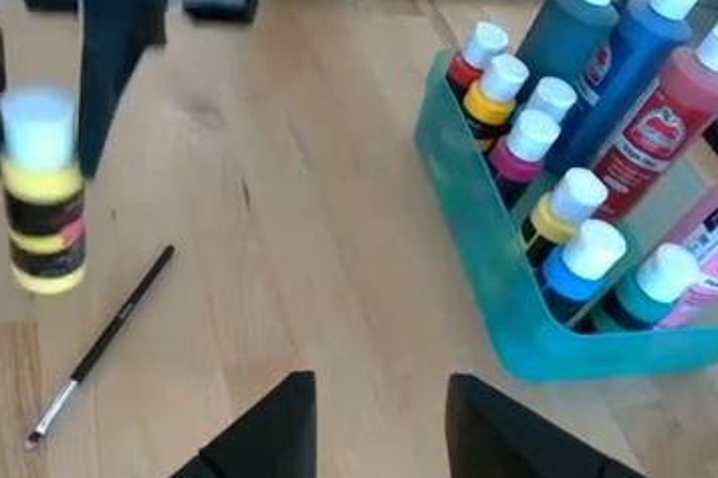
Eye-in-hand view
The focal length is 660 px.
Q1. Camera view: the teal tray near <533, 325> left or right of the gripper?
A1. right

Q2. Give me the fingertip distance to the dozen white-capped bottles near <634, 154>. Measure in centimetres.
A2. around 42.4 centimetres

Q3. What's the range from the camera to the teal tray near <533, 325>? Measure in centimetres.
A3. around 37.8 centimetres

